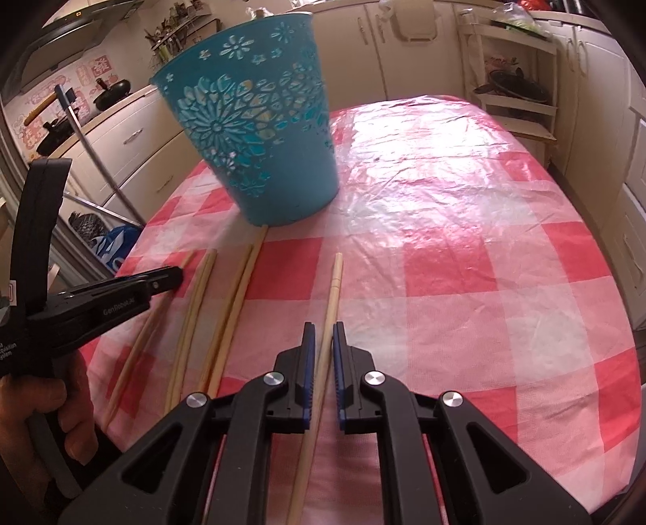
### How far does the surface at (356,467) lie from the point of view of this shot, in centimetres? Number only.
8.3

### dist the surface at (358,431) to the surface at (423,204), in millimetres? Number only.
163

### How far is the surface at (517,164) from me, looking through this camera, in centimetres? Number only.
17.6

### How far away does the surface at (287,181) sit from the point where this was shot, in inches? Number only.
6.9

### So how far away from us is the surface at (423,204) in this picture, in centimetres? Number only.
17.6

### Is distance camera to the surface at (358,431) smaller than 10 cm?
yes

